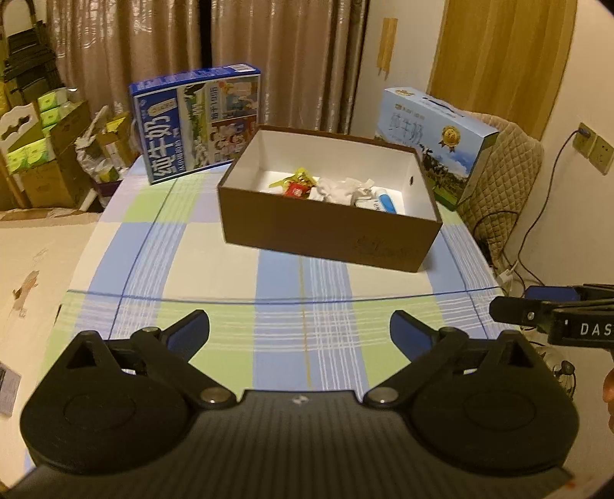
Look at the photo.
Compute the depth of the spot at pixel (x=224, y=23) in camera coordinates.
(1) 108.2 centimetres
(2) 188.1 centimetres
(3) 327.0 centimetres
(1)

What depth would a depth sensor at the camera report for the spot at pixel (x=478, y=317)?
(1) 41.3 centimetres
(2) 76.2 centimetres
(1)

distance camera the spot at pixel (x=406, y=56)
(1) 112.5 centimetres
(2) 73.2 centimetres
(2)

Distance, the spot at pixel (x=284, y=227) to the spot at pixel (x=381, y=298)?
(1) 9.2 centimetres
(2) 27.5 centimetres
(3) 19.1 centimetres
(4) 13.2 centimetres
(3)

